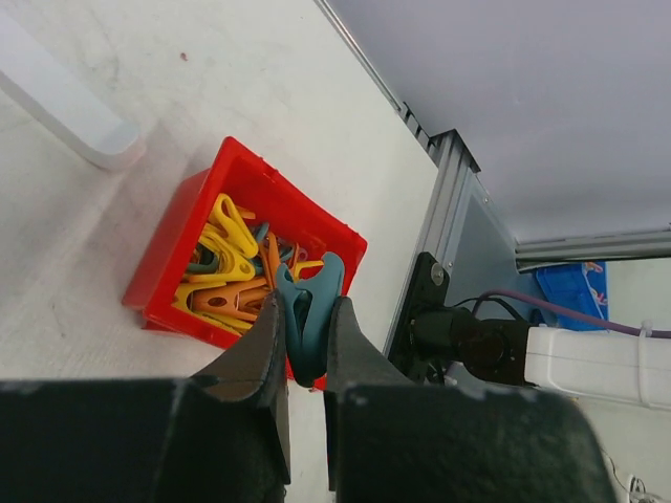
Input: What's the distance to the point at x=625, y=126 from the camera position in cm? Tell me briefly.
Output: Roughly 50.8 cm.
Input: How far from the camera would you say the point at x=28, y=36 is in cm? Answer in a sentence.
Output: It's roughly 23.1 cm from the lens.
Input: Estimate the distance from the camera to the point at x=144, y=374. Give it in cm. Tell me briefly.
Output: Looks like 27.9 cm.
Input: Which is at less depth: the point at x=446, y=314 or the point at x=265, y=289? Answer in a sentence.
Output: The point at x=265, y=289 is closer.
